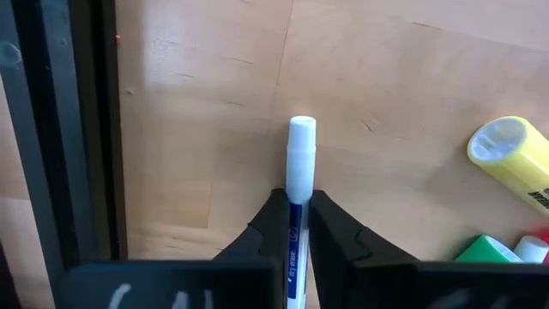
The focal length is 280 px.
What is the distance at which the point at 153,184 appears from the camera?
9.4cm

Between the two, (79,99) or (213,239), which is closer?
(79,99)

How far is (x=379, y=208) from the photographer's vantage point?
0.097 m

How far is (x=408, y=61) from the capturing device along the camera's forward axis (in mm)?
74

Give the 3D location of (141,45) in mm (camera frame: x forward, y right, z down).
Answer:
(70, -34, -28)

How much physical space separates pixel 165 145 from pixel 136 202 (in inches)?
0.96

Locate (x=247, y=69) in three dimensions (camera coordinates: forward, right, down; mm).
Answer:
(77, -8, -24)

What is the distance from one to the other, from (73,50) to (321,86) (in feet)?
0.198

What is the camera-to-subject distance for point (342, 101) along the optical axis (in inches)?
3.16

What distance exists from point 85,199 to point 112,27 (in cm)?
4.6

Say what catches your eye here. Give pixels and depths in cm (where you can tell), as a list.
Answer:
- blue pen [297,249]: 9.2 cm
- white-capped blue marker [299,172]: 8.4 cm
- yellow highlighter [512,159]

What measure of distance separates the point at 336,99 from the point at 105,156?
68mm

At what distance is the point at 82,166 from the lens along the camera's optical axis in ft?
0.238

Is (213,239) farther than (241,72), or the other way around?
(213,239)

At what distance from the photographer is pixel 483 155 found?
8.2cm

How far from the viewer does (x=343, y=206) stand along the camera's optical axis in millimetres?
98

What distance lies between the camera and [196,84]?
7.9cm
